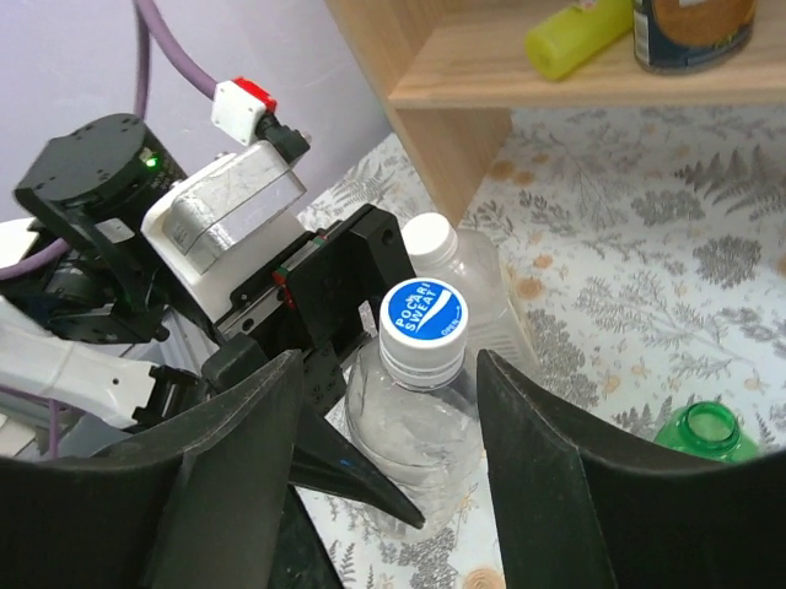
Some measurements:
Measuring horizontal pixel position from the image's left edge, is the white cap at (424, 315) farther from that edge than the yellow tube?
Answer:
No
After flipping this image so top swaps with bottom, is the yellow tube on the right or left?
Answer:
Right
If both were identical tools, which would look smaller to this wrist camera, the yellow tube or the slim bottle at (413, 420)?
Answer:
The yellow tube
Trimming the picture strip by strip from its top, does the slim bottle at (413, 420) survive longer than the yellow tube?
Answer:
Yes
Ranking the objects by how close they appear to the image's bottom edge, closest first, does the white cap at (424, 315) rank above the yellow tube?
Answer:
Yes
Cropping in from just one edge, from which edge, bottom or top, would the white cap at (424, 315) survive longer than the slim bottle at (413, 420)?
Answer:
Bottom
